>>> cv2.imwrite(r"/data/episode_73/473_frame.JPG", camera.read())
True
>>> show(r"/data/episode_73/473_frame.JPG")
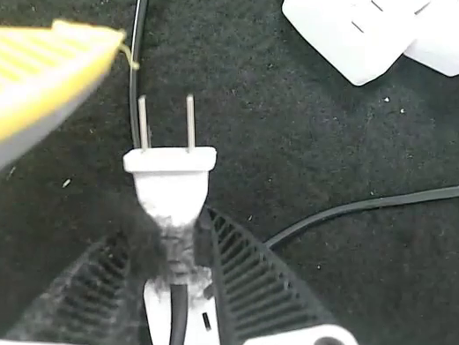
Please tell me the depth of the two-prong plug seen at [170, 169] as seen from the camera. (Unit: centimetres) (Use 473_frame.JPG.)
10.8
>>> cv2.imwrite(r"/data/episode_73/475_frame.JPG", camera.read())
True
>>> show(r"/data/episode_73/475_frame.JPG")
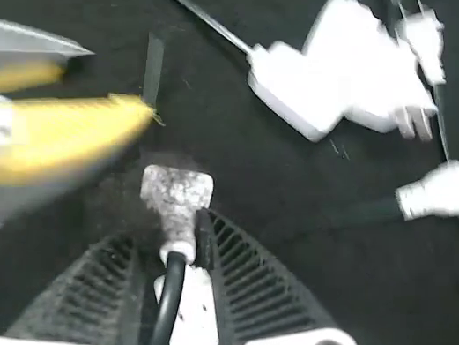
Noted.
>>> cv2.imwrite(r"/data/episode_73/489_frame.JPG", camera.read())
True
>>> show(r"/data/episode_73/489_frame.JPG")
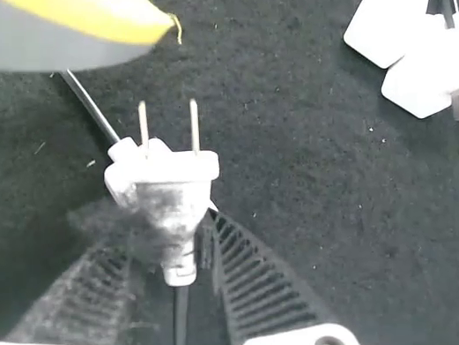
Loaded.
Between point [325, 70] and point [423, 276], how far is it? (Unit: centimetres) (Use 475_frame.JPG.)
12.6
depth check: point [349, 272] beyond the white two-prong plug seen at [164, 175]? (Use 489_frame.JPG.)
yes
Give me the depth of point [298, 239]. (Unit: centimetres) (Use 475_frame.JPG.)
22.3
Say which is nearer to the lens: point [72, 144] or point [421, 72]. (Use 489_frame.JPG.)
point [72, 144]
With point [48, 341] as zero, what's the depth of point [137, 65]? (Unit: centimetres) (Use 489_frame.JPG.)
10.7
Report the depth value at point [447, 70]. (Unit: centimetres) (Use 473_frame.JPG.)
18.0
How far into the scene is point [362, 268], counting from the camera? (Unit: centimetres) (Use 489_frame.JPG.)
19.5
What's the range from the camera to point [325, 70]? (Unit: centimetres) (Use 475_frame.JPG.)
22.6
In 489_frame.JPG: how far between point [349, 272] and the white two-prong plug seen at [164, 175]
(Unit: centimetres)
11.8
